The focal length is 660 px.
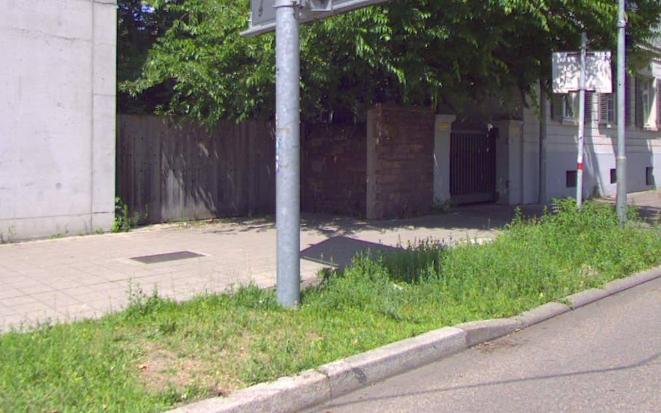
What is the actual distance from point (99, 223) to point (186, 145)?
246 cm

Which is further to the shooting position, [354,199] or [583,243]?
[354,199]

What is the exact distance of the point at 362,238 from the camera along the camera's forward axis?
10.5 m

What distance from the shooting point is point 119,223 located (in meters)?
10.6

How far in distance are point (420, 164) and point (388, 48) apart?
9.26ft

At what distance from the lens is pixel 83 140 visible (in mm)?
10120

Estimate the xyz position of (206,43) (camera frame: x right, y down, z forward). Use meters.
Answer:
(-2.20, -2.79, 11.46)

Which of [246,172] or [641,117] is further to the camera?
[641,117]

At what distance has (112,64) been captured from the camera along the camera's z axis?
10359mm

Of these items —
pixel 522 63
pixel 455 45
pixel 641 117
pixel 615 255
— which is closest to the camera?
pixel 615 255

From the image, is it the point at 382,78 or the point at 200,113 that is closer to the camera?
the point at 200,113

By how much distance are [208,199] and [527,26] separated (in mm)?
6927

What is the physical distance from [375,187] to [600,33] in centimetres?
565

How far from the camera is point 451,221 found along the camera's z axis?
12773 millimetres

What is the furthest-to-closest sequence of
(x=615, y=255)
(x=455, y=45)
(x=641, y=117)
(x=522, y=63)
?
(x=641, y=117) > (x=522, y=63) > (x=455, y=45) > (x=615, y=255)

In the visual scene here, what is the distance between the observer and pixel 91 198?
10.3 meters

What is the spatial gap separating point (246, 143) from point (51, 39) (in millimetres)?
4562

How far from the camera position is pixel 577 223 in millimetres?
10434

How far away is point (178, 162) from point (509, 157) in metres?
8.38

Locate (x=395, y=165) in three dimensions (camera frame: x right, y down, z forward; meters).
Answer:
(1.25, -0.79, 13.06)

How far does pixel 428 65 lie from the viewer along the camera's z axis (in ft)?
35.2

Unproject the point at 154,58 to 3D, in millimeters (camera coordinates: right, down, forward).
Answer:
(-2862, -2313, 10449)

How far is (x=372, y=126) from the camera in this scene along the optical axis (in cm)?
1288
